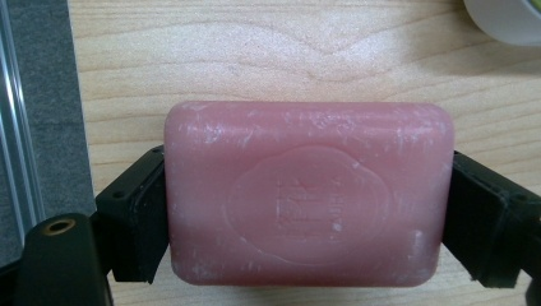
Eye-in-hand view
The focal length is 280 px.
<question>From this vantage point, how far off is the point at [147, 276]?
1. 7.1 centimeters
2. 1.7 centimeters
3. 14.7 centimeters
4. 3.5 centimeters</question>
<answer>1.</answer>
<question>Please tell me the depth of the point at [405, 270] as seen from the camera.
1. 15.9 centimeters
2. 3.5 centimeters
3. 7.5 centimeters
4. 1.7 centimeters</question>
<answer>3.</answer>
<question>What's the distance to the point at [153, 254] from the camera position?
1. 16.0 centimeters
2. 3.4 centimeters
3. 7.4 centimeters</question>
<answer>3.</answer>
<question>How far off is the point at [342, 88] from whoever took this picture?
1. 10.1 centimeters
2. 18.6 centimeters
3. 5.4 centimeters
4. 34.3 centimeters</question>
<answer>1.</answer>
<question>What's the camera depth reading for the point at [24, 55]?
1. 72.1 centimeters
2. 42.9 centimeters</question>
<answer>1.</answer>
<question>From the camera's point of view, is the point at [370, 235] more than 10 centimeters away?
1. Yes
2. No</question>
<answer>2.</answer>
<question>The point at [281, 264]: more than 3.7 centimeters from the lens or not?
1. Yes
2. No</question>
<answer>1.</answer>
